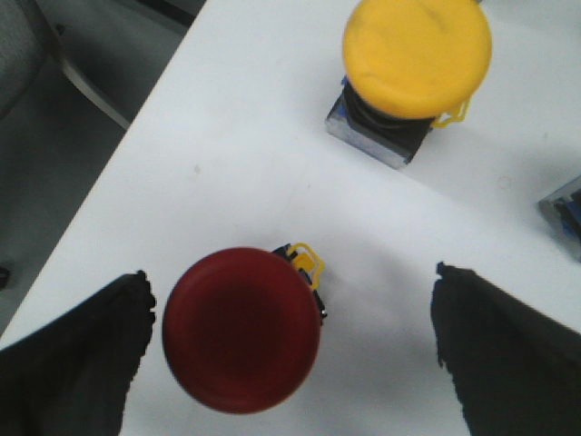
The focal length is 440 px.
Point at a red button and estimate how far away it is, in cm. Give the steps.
Position in the image: (242, 320)
Edges: (241, 248), (241, 412)
Span in the image = 412 - 248 = 164 px
Physical span ≈ 3.7 cm
Depth = focal length · physical span / span in the image = 440 · 3.7 / 164 = 9.9 cm
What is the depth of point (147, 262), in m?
0.184
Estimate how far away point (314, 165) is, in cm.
18.6
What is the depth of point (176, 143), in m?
0.190
